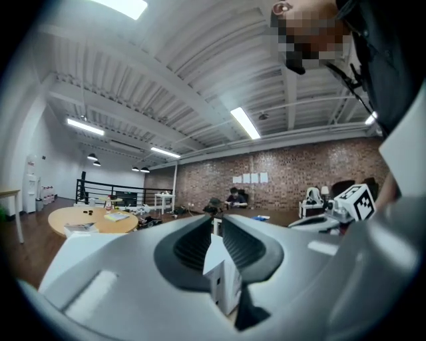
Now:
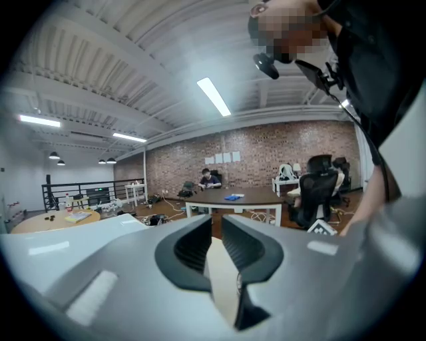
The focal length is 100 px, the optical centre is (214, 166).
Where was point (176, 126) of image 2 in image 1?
[208, 145]
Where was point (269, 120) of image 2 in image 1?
[297, 141]
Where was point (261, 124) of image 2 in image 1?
[289, 145]
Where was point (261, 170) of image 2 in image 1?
[289, 192]
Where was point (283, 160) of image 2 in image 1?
[312, 183]
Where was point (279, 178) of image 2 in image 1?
[306, 202]
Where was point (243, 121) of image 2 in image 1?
[272, 143]
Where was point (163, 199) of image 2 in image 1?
[188, 211]
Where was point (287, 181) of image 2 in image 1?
[314, 205]
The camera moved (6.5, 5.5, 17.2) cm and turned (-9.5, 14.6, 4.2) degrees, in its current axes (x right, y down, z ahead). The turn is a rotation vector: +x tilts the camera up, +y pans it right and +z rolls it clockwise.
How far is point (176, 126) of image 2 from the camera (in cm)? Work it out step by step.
In image 1: (208, 145)
Lens distortion: small
Without the rotation = (208, 145) rotated by (9.5, -14.6, -4.2) degrees = (178, 127)
Disparity in x = 178 - 176 = 2 px, too small to triangulate
Estimated depth ≈ 363.1 cm
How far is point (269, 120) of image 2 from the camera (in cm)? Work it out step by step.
In image 1: (297, 141)
Lens distortion: too large to triangulate
Estimated depth ≈ 264.3 cm
